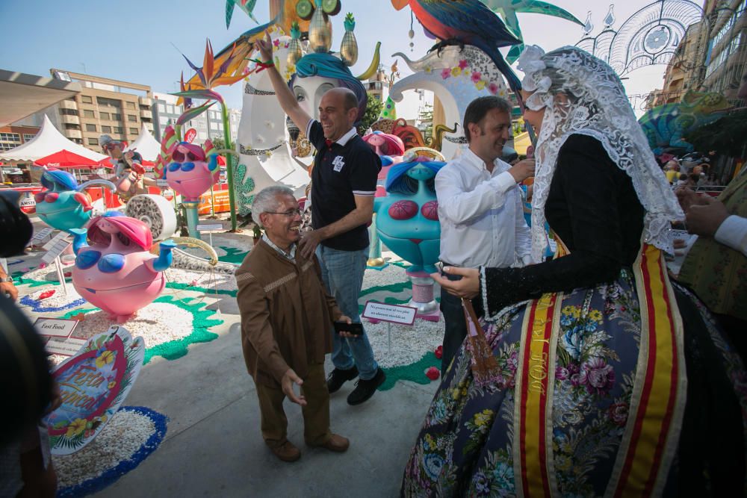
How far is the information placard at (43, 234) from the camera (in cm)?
393.9
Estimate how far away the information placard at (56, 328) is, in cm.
227.7
